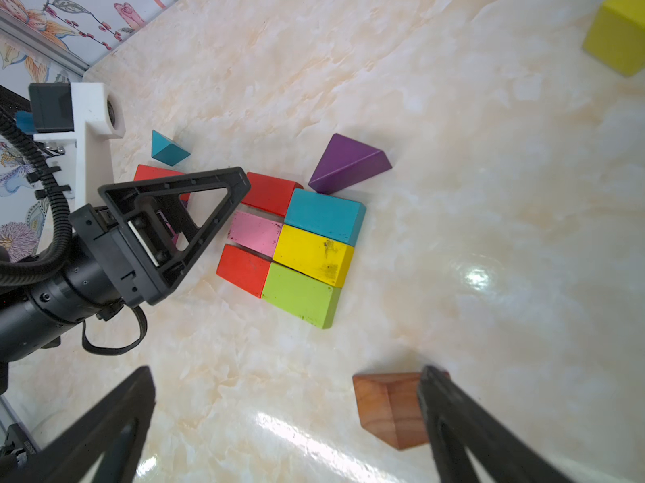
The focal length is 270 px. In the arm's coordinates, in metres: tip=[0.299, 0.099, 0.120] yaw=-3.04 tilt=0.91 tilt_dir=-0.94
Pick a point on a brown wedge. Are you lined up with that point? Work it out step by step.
Brown wedge: pixel (389, 409)
Where the gripper would land if lowered straight down: (373, 353)
Error right in the image ≈ 0.014 m
Error up in the image ≈ -0.024 m
Image right, in the arm's axes = (cos(yaw), sin(yaw)) = (cos(-3.04), sin(-3.04)) = (-0.995, -0.101)
Image up, in the arm's axes = (-sin(yaw), cos(yaw)) = (0.101, -0.995)
Move = error right × image right + error up × image up = 0.014 × (-0.995, -0.101) + (-0.024) × (0.101, -0.995) = (-0.016, 0.022) m
Goal = tip + move = (0.299, 0.099) + (-0.016, 0.022) = (0.283, 0.121) m
Distance to move = √((-0.016)² + 0.022²) = 0.027 m
Lined up (within 0.02 m)? 0.027 ≥ 0.02, so no
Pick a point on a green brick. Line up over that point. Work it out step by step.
Green brick: pixel (300, 295)
Where the gripper would land if lowered straight down: (373, 353)
Error right in the image ≈ -0.049 m
Error up in the image ≈ 0.037 m
Image right, in the arm's axes = (cos(yaw), sin(yaw)) = (cos(-3.04), sin(-3.04)) = (-0.995, -0.101)
Image up, in the arm's axes = (-sin(yaw), cos(yaw)) = (0.101, -0.995)
Move = error right × image right + error up × image up = -0.049 × (-0.995, -0.101) + 0.037 × (0.101, -0.995) = (0.052, -0.032) m
Goal = tip + move = (0.299, 0.099) + (0.052, -0.032) = (0.351, 0.067) m
Distance to move = √(0.052² + (-0.032)²) = 0.061 m
Lined up to begin with (within 0.02 m)? 0.061 ≥ 0.02, so no
